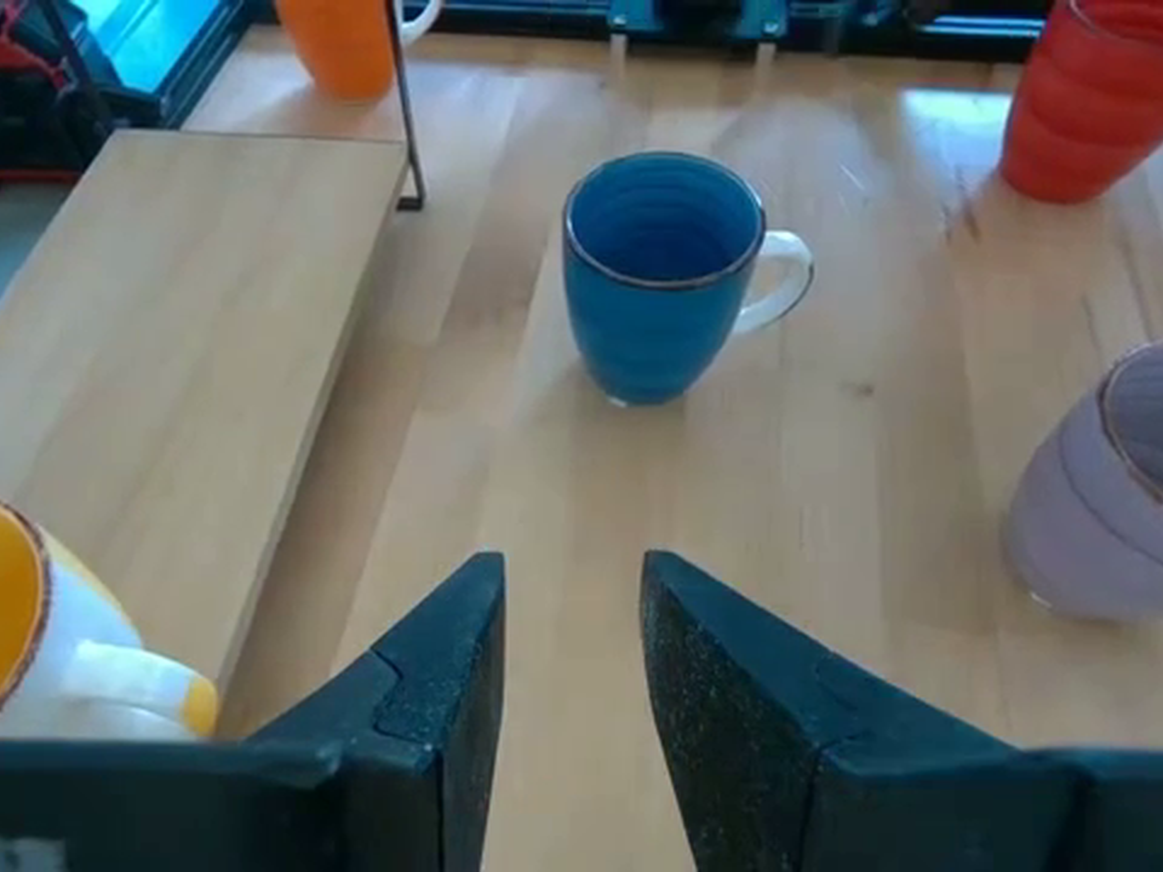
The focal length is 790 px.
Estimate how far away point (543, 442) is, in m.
0.406
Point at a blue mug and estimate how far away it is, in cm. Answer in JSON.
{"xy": [669, 238], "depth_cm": 37.6}
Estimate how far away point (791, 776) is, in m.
0.062
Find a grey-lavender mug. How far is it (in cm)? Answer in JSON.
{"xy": [1137, 505], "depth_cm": 26.4}
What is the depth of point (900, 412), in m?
0.402
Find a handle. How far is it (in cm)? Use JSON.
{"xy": [127, 677], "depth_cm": 22.5}
